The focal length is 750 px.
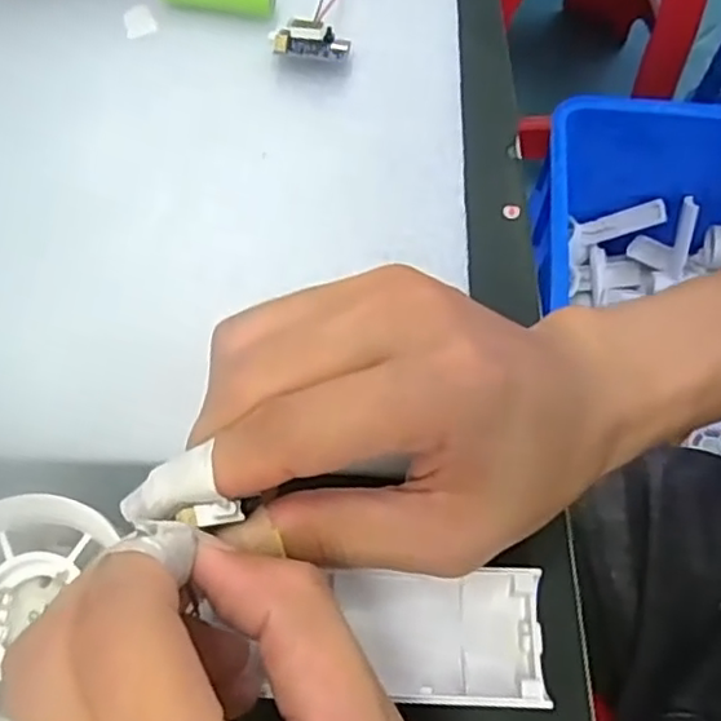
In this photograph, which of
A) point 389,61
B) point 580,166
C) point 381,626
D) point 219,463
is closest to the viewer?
point 219,463

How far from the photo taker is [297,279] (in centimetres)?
27.1

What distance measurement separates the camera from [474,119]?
0.990 feet

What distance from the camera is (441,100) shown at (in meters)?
0.303

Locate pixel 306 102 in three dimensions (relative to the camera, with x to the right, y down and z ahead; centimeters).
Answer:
(-2.2, -10.5, 30.1)

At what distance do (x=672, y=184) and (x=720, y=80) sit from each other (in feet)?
1.165

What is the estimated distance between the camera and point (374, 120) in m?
0.300

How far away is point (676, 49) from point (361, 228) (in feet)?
2.961

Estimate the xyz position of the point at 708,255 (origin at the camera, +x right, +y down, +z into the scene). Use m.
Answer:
(0.462, -0.141, 1.020)

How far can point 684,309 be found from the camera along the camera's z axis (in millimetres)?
258

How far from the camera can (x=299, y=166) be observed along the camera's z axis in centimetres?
28.9

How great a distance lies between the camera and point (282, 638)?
0.152 meters

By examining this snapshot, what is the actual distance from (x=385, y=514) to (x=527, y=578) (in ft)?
0.156

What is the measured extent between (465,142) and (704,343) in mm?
117

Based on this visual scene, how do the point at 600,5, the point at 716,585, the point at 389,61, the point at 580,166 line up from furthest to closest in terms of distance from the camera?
the point at 600,5, the point at 580,166, the point at 716,585, the point at 389,61

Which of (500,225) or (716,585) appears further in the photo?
(716,585)

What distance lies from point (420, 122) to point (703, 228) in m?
0.844

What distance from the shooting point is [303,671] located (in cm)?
14.9

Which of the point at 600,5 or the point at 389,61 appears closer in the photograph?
the point at 389,61

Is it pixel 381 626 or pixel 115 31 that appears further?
pixel 115 31

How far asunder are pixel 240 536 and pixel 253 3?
0.237 meters

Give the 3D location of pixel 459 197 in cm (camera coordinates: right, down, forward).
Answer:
(3.7, -6.2, 28.3)

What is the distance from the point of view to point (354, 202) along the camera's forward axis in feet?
0.930
